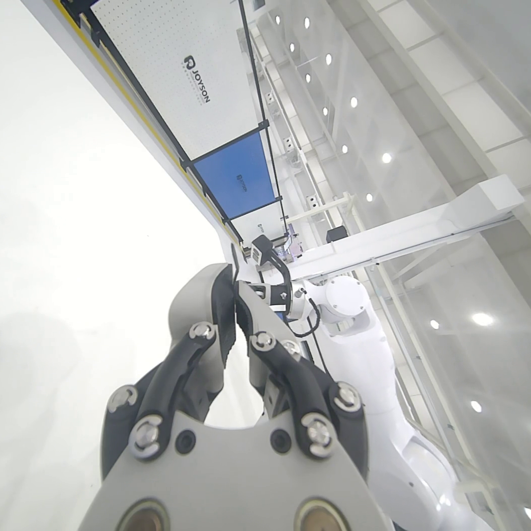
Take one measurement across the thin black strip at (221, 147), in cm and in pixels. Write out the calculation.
Physical size ≈ 78.7 cm
Endpoints: (193, 163), (268, 122)
Apparent size = √((268 - 193)² + (163 - 122)²) = 85 px
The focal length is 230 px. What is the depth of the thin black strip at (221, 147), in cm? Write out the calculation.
Depth = focal length × physical size / apparent size = 230 × 78.7 / 85 = 213.0 cm
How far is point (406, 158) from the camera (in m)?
3.319
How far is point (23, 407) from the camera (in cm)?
14.6
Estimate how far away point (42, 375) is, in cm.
16.4
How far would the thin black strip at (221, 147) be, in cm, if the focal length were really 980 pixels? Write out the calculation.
Depth = focal length × physical size / apparent size = 980 × 78.7 / 85 = 907.4 cm
